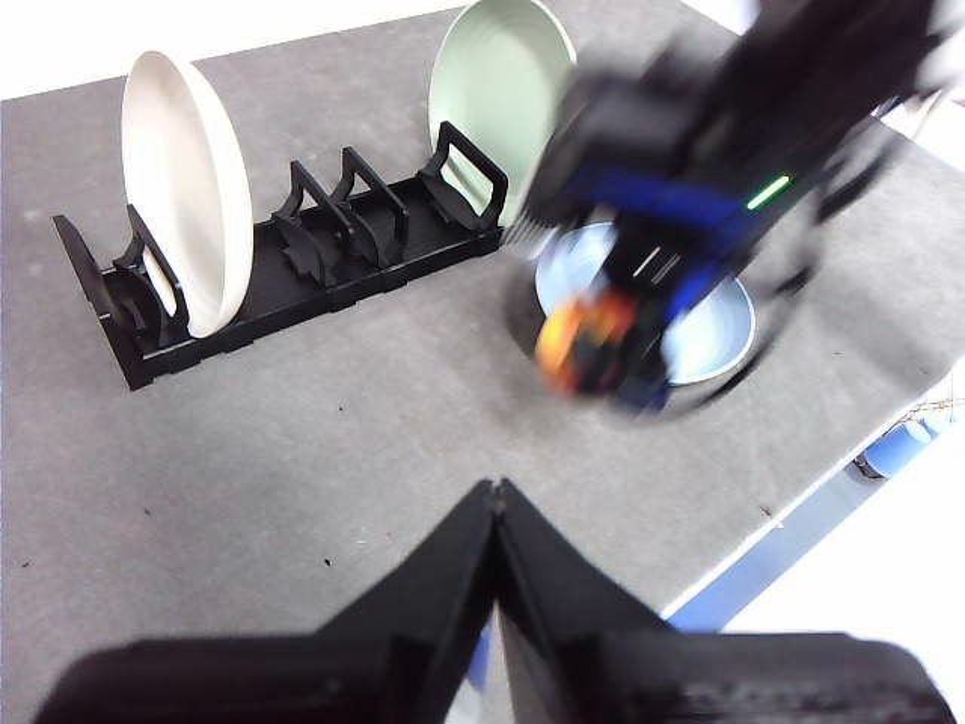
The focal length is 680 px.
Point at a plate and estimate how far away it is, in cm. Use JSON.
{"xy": [186, 180], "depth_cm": 52.8}
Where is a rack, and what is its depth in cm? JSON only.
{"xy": [329, 255], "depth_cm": 60.5}
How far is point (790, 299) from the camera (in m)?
0.670
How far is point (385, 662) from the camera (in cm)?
5.4
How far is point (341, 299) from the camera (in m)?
0.580
